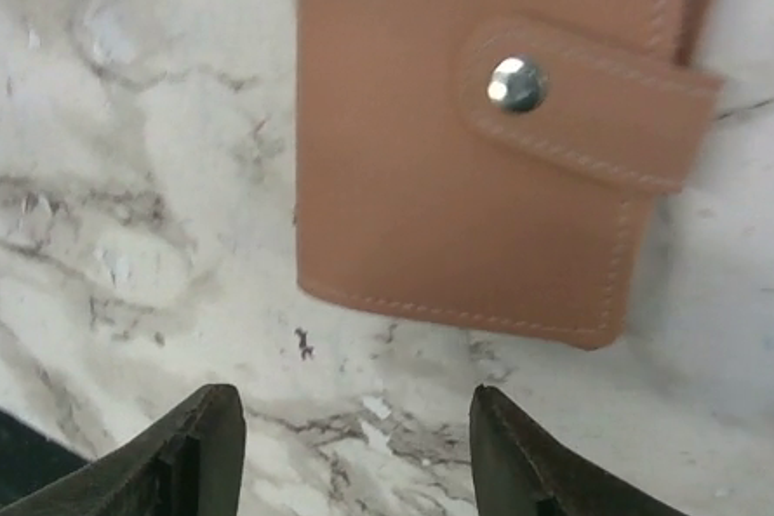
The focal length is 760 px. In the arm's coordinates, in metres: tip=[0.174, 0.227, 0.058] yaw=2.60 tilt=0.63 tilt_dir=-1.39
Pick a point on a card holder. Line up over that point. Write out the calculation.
Card holder: pixel (439, 129)
Where the gripper would land: (439, 315)
Error right in the image ≈ 0.008 m
Error up in the image ≈ 0.049 m
Image right, in the arm's axes = (cos(yaw), sin(yaw)) = (cos(2.60), sin(2.60)) = (-0.857, 0.516)
Image up, in the arm's axes = (-sin(yaw), cos(yaw)) = (-0.516, -0.857)
Move = error right × image right + error up × image up = 0.008 × (-0.857, 0.516) + 0.049 × (-0.516, -0.857) = (-0.032, -0.038) m
Goal = tip + move = (0.174, 0.227) + (-0.032, -0.038) = (0.142, 0.189) m
Length of the move = √((-0.032)² + (-0.038)²) = 0.050 m
Lined up to begin with (within 0.02 m)? 0.050 ≥ 0.02, so no
